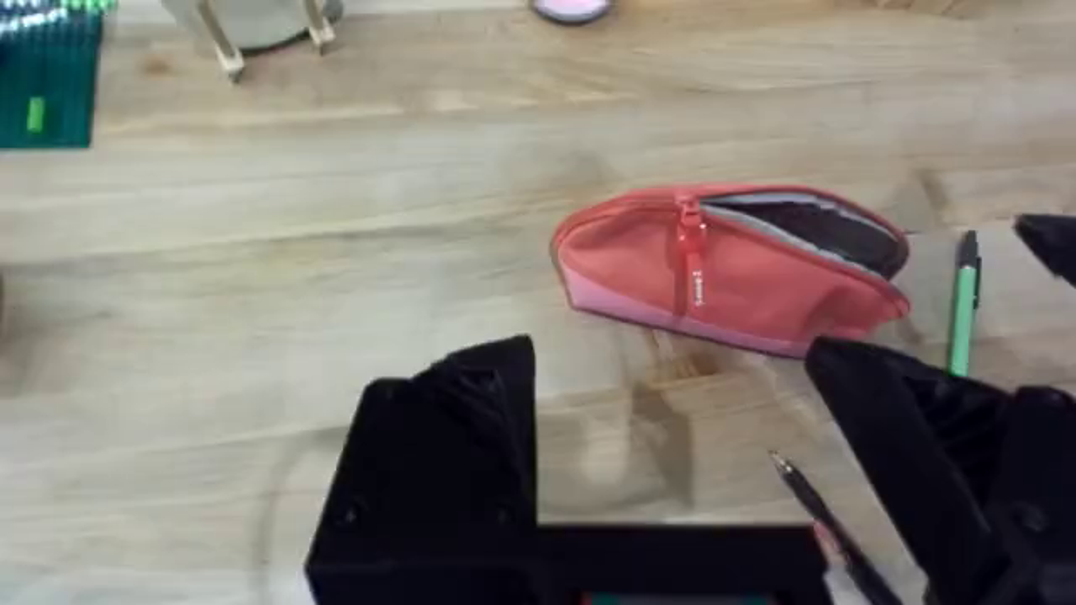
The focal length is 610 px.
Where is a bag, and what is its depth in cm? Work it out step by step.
Location: (752, 268)
Opposite edges: (556, 264), (892, 274)
Span in the image = sqrt((892 - 556)**2 + (274 - 264)**2) = 336 px
Actual span ~ 22.4 cm
Distance = focal length * actual span / span in the image = 610 * 22.4 / 336 = 40.7 cm
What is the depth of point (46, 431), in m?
0.385
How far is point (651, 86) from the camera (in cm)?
49.8
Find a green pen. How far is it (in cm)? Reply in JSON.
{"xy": [969, 263], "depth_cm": 48.0}
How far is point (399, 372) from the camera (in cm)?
41.9
